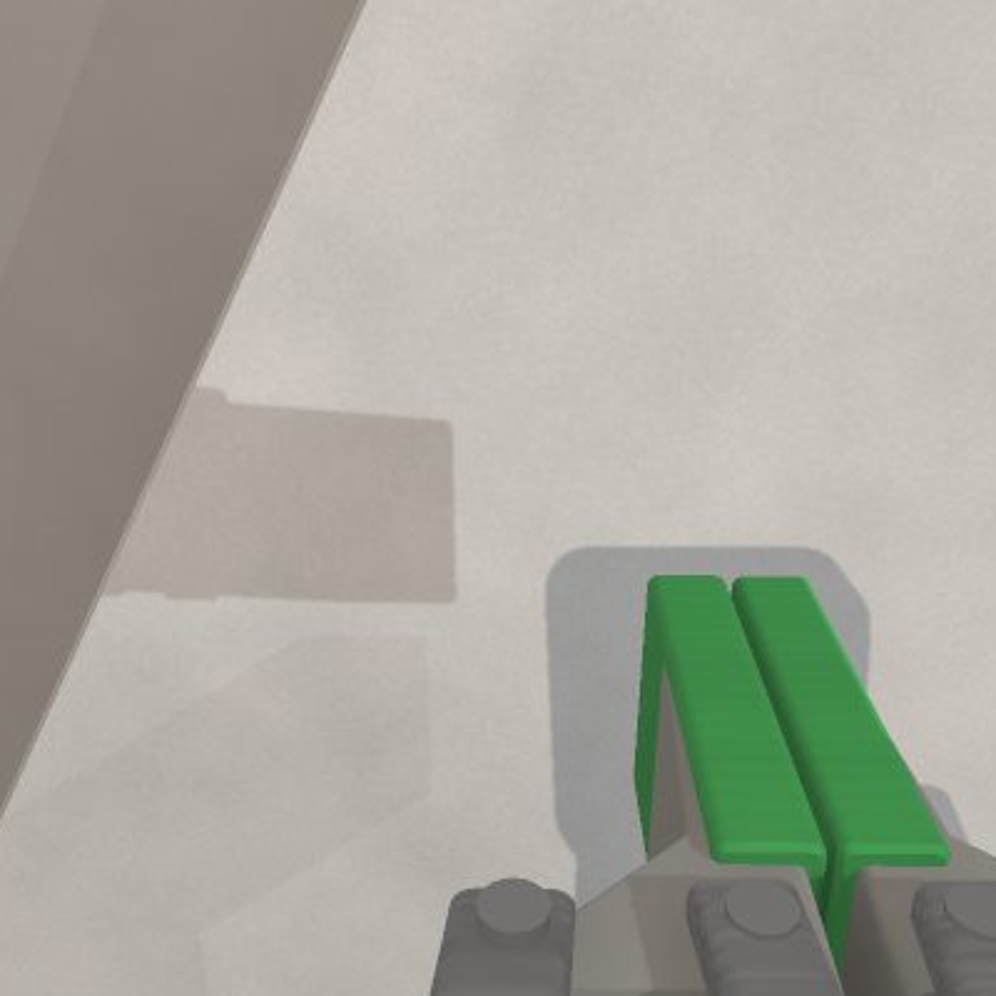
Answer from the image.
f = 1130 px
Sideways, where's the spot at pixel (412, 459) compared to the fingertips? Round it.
Left by 3 cm
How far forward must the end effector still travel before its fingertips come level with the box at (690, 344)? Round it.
4 cm
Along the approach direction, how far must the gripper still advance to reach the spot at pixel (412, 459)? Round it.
4 cm
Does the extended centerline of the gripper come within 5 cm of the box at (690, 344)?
Yes
